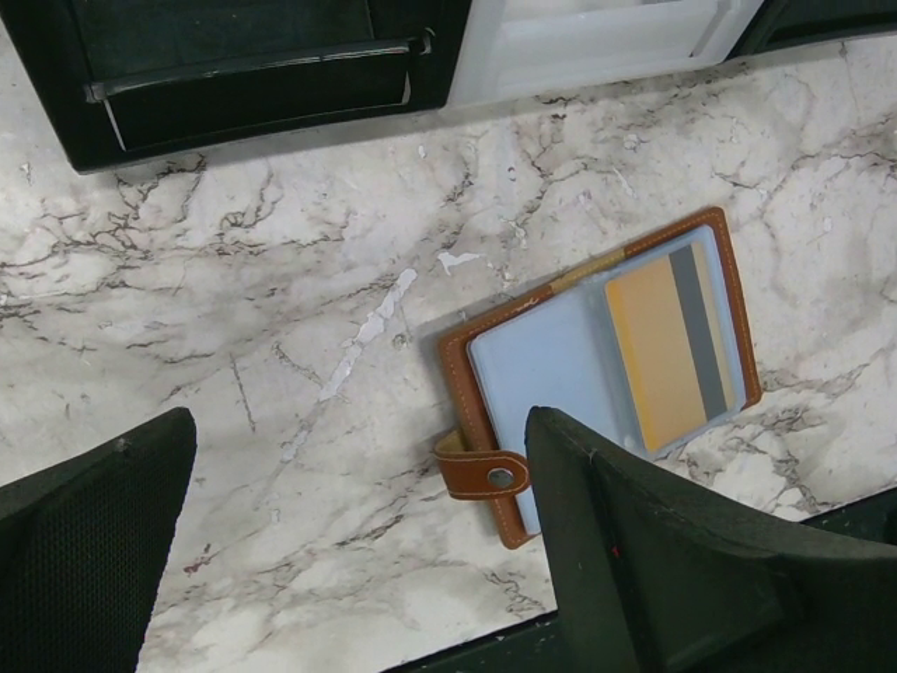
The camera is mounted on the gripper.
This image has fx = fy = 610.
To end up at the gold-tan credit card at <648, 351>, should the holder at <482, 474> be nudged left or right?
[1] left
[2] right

[2] right

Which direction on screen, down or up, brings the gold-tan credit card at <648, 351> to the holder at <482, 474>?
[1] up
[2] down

[2] down

